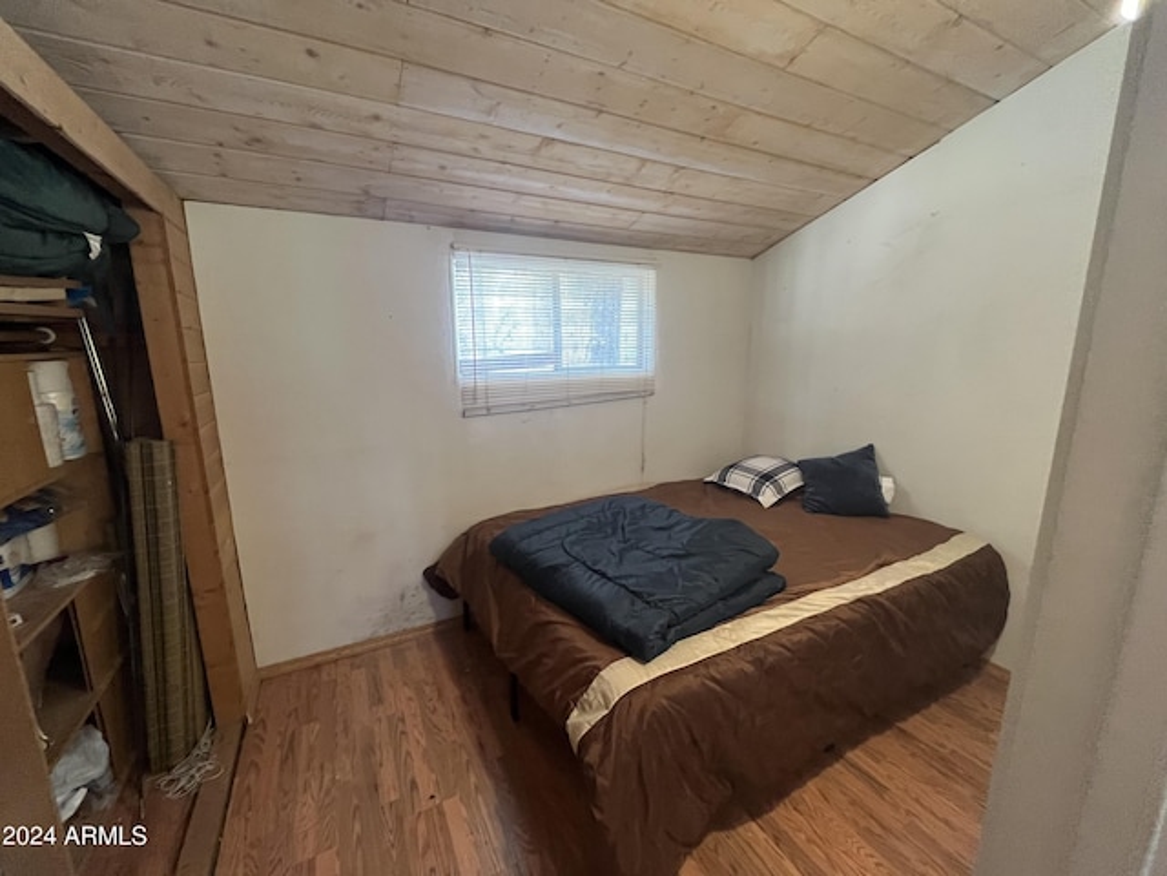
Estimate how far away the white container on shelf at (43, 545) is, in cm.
143.3
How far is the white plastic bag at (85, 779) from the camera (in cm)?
146.3
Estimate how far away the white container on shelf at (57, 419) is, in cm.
139.8
